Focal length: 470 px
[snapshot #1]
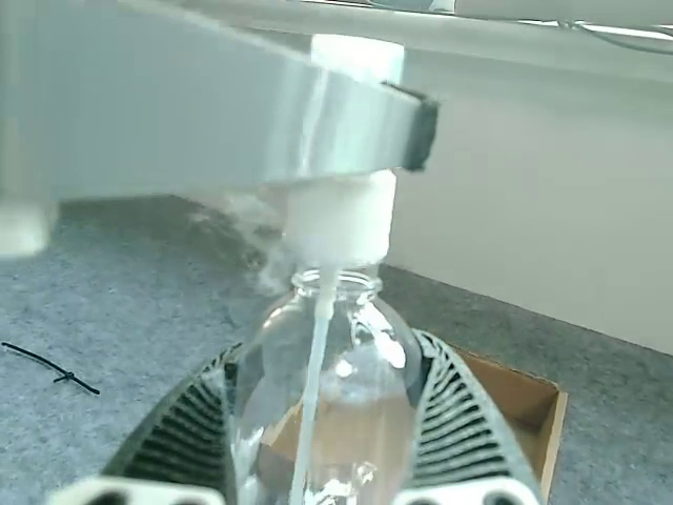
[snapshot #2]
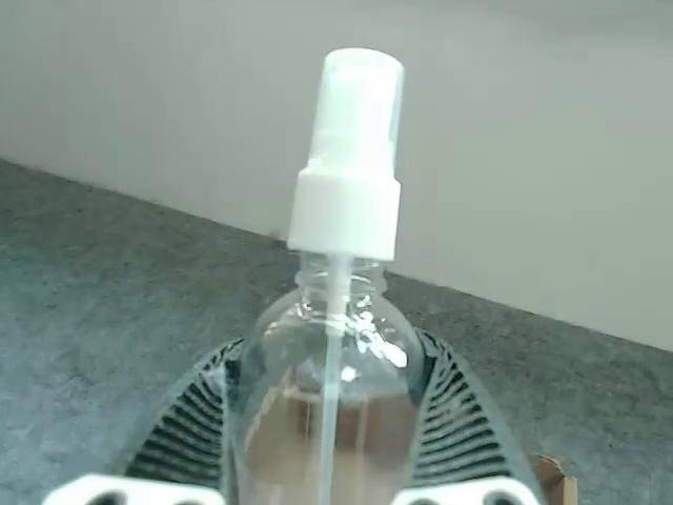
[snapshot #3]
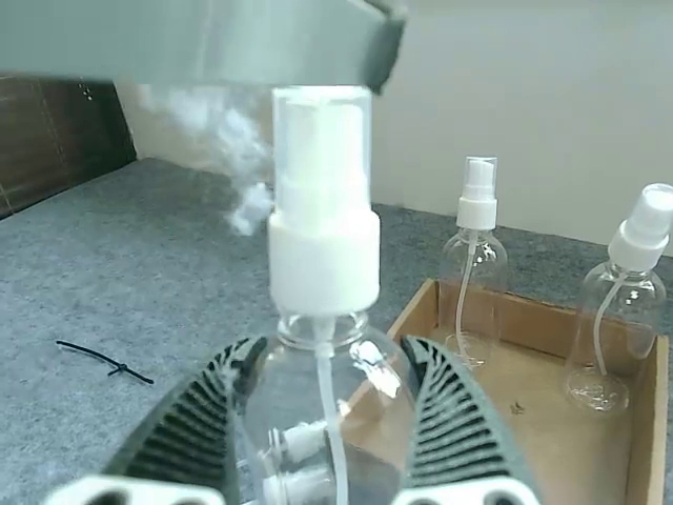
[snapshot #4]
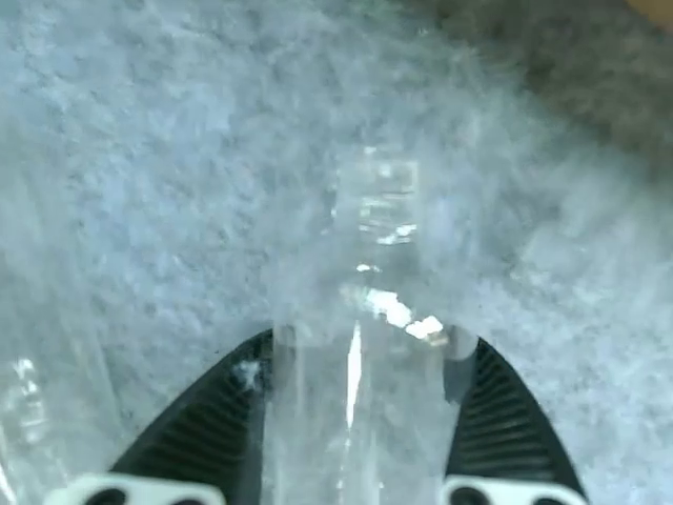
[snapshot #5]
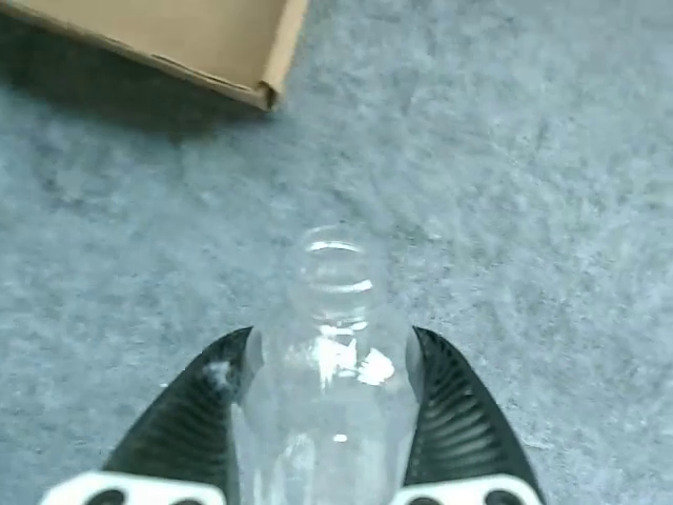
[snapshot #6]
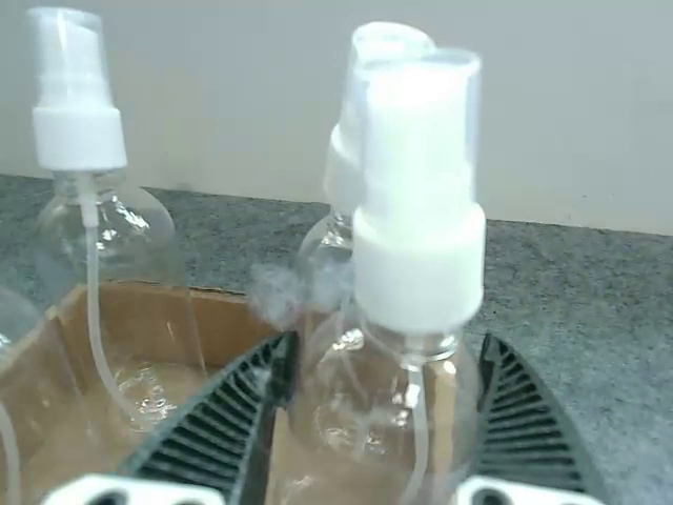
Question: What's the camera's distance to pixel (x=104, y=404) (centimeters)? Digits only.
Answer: 19.5

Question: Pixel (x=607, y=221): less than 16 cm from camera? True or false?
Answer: false

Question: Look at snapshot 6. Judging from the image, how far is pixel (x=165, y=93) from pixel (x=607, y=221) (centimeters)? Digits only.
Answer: 31.4

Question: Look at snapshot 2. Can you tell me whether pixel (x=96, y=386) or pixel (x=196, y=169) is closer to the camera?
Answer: pixel (x=96, y=386)

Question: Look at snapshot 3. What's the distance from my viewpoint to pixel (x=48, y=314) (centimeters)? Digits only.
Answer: 42.7

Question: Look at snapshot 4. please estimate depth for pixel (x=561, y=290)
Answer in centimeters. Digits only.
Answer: 11.3

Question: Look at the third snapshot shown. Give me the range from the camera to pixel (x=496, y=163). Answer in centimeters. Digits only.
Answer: 45.8

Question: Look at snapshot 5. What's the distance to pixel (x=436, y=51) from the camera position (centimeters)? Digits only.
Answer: 18.6

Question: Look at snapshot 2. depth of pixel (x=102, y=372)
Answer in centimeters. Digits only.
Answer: 30.4

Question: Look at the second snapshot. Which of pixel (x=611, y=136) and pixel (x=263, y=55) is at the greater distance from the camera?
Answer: pixel (x=263, y=55)

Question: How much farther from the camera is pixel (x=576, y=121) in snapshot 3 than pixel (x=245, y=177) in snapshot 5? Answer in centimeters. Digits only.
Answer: 22.2

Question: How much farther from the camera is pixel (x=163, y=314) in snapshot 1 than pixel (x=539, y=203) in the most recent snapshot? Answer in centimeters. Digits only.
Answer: 12.1

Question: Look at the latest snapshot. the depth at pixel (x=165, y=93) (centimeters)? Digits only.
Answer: 32.6

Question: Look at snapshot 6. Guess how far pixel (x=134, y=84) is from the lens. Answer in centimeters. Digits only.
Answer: 32.6

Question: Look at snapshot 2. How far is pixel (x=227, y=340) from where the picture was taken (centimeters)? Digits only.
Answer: 33.5

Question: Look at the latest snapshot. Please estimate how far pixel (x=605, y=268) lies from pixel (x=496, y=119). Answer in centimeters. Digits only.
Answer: 11.3

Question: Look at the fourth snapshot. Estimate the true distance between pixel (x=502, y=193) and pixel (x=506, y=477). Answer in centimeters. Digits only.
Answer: 5.7

